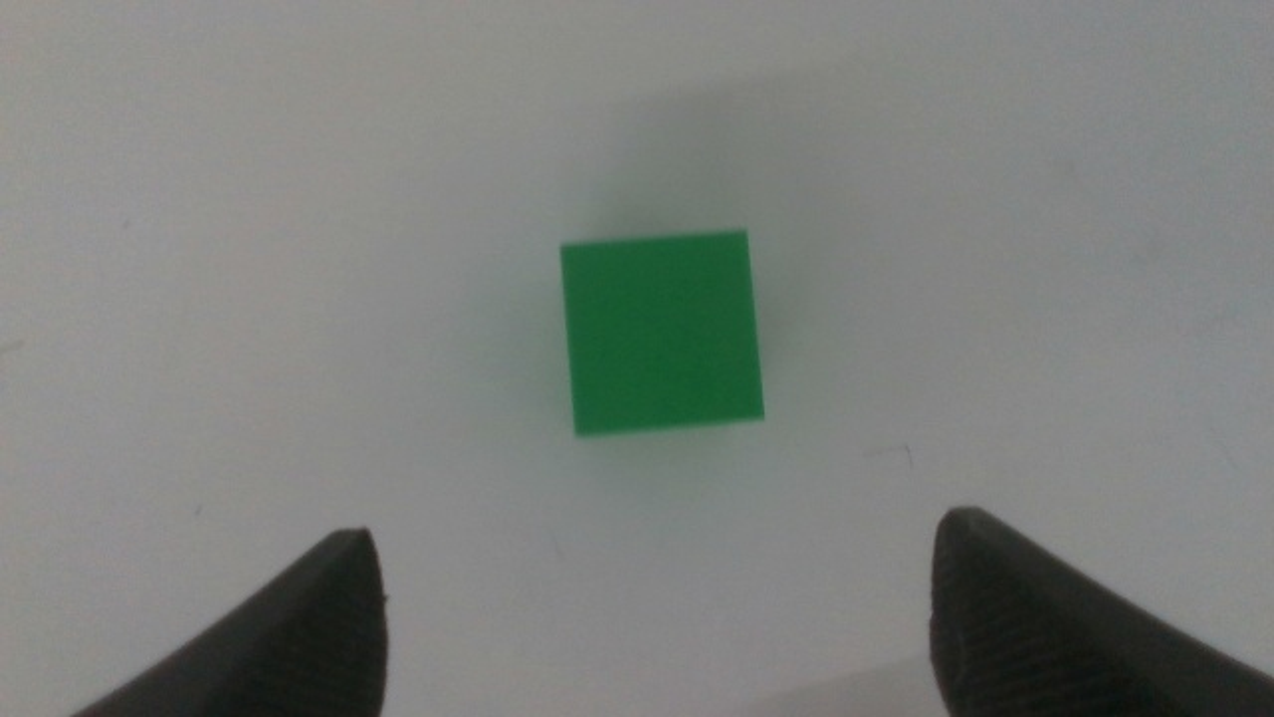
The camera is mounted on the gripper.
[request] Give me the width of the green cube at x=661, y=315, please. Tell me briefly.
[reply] roughly 4.7 cm
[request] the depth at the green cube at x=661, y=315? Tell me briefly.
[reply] That's 22.3 cm.
